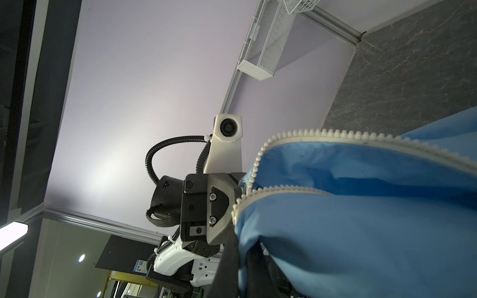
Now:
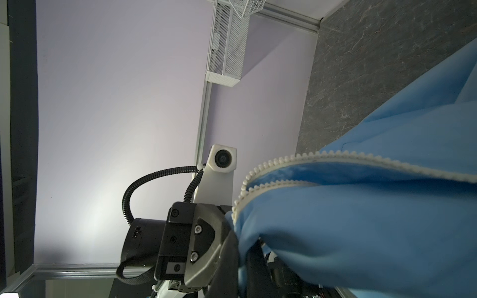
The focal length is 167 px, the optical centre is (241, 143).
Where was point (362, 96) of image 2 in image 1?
[393, 119]
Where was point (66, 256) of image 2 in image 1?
[73, 203]
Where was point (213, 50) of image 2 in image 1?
[250, 40]
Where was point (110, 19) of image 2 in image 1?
out of view
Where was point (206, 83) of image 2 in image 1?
[237, 71]
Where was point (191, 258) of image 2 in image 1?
moved
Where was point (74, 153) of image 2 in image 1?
[99, 109]
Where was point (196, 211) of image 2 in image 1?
moved
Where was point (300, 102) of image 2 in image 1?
[323, 111]
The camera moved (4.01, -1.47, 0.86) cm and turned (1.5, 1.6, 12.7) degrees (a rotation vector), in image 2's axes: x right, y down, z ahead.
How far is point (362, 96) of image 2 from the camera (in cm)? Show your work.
Match in image 1: (393, 119)
Lens distortion: small
Without the rotation = (393, 119) rotated by (-1.5, -1.6, -12.7) degrees = (376, 93)
Parallax in x = 376 − 362 = 14 px
Pixels from centre = 376 − 241 = 135 px
Depth = (focal length × move right − pixels from centre × move ahead) / parallax = (167 × 4.01 − 135 × 0.86) / 14 = (669.67 − 116.1) / 14 = 553.57 / 14 = 39.5 cm
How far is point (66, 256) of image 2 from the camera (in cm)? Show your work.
Match in image 1: (73, 203)
Lens distortion: small, but non-square pixels can throw off triangulation
Depth ≈ 63.3 cm
